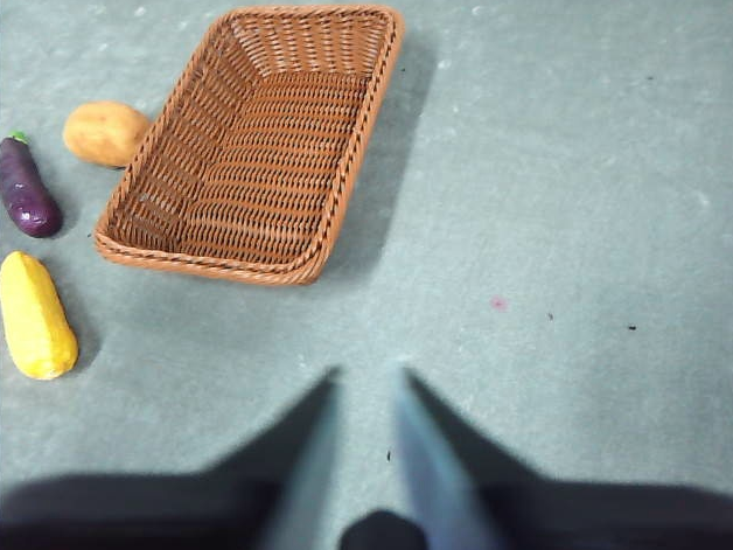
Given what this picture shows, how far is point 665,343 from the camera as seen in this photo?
0.34 m

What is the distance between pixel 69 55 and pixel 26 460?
47.0 centimetres

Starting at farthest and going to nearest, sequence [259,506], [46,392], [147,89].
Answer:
[147,89] > [46,392] > [259,506]

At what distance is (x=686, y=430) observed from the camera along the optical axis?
31.8cm

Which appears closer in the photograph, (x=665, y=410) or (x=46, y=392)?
(x=665, y=410)

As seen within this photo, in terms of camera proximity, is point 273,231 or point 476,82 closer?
point 273,231

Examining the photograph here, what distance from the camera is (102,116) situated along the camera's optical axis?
0.48 metres

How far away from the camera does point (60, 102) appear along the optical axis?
58.4 centimetres

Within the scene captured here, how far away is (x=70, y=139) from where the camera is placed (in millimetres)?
491

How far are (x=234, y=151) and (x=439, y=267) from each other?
9.04 inches

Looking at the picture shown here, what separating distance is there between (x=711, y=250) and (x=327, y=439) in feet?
1.23

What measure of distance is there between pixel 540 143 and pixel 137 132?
358mm

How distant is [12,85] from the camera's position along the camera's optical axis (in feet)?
2.02

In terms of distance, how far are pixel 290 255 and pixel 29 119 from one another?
381mm

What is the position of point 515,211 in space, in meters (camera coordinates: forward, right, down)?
(0.410, 0.117, -0.049)

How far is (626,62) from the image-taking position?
0.47 meters

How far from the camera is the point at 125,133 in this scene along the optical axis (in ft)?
1.57

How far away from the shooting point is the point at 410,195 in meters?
0.44

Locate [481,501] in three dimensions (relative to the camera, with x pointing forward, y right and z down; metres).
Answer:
(0.066, 0.014, 0.029)

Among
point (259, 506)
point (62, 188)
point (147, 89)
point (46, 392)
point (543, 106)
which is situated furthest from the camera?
point (147, 89)

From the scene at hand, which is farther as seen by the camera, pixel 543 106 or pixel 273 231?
pixel 543 106

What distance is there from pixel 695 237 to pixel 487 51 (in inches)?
10.14

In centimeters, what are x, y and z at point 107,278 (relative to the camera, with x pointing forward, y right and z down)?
(45.6, -22.1, 0.3)
